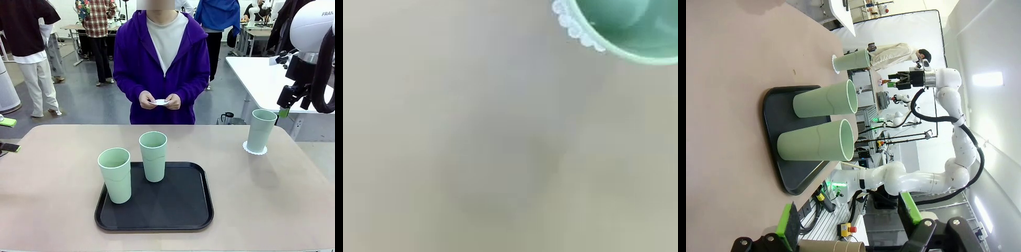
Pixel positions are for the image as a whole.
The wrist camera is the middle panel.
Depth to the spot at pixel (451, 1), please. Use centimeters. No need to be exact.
Approximately 35 cm.
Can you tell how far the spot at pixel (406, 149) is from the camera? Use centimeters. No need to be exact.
Approximately 38 cm.
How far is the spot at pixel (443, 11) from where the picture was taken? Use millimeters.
Around 350 mm.
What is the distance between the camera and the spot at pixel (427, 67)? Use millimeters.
Somewhere near 362 mm.
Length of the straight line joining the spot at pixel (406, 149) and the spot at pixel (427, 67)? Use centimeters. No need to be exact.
Roughly 7 cm in a straight line.
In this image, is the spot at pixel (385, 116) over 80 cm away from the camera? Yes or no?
No.
